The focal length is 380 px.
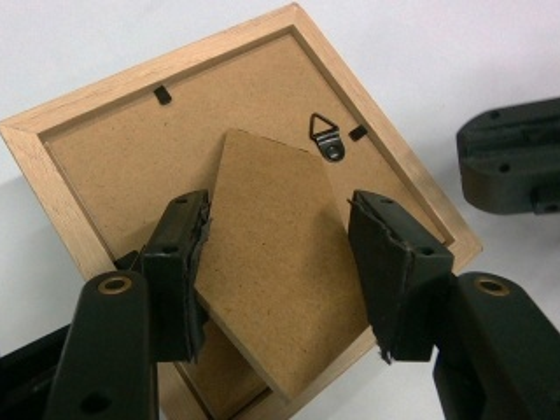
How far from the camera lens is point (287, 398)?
0.07 meters

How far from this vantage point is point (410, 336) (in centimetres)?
7.8

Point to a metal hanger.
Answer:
[328,137]

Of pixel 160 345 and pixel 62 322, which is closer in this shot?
pixel 160 345

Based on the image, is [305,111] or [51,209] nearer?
[51,209]

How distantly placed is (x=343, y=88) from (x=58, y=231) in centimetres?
10.6

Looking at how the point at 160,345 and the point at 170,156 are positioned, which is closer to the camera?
the point at 160,345

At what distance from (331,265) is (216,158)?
50mm

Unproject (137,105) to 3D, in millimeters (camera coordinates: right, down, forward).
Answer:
(-44, -32, 114)

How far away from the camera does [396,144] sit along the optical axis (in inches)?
5.43

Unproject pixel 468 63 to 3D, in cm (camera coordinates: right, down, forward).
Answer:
(11.0, -8.6, 23.4)

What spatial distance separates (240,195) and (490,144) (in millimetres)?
87

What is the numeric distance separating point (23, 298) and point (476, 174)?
0.541 ft

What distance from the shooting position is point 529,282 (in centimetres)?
17.2

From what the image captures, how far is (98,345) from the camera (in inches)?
2.04

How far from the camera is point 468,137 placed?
5.09 inches

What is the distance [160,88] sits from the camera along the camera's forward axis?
118mm

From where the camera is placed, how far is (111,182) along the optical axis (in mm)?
105
